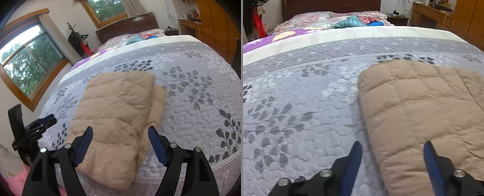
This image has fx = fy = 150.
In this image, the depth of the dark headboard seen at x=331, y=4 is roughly 2273 millimetres.
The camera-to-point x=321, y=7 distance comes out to 2267 millimetres.
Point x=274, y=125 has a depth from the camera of 272 millimetres.
